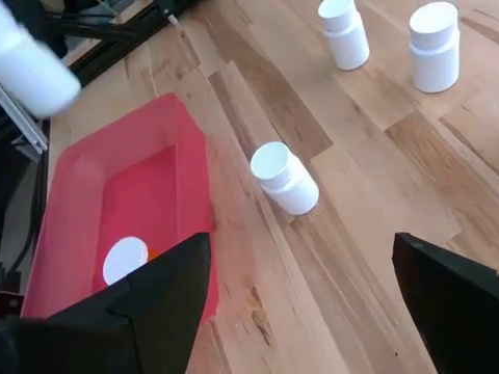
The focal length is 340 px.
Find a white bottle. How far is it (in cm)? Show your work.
Position in the image: (434, 20)
Endpoints: (410, 47), (458, 47)
Size in the image = 458 - 410 = 48 px
Real size ~ 3.9 cm
Distance = focal length * real size / size in the image = 340 * 3.9 / 48 = 27.6 cm
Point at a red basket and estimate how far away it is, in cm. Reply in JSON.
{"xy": [129, 191], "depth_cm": 44.2}
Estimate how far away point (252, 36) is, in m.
0.49
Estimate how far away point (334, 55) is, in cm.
37.2
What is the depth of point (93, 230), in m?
0.42
